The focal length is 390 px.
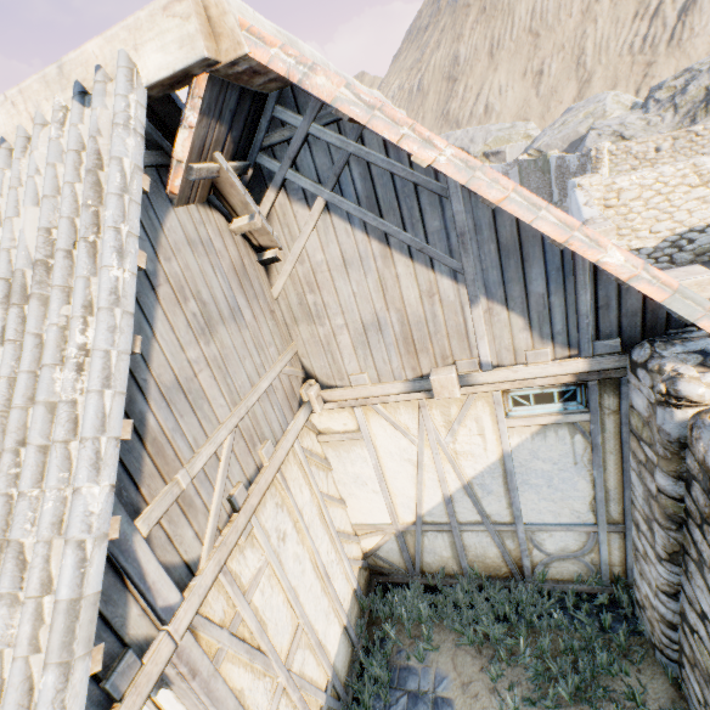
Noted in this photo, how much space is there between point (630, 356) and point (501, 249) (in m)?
1.30

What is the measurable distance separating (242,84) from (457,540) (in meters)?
4.95

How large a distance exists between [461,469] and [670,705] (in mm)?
2619

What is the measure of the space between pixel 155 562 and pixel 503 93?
69.9m

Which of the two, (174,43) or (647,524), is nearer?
(174,43)

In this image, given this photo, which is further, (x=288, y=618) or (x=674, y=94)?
(x=674, y=94)

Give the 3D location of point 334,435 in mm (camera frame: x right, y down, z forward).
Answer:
(-229, 912, 4426)

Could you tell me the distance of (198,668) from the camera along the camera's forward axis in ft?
8.10

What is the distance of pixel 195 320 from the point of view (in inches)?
105

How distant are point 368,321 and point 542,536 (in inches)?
124

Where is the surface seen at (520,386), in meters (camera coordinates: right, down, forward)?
(1.52, 0.28, 3.59)

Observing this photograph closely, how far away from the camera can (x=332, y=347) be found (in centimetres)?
383

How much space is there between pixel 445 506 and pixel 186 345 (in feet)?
11.3

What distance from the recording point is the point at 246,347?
3.16 metres

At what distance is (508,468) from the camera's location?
406 cm

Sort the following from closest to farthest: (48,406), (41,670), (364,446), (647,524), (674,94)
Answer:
(41,670)
(48,406)
(647,524)
(364,446)
(674,94)

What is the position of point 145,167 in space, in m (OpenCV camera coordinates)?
(-1.32, -1.18, 2.40)

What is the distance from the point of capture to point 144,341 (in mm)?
2239

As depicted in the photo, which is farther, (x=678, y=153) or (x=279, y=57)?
(x=678, y=153)

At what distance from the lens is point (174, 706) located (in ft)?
9.01

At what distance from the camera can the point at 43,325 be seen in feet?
6.65

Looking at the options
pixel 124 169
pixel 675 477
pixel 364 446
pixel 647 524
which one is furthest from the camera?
pixel 364 446

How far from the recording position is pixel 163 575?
6.93 ft
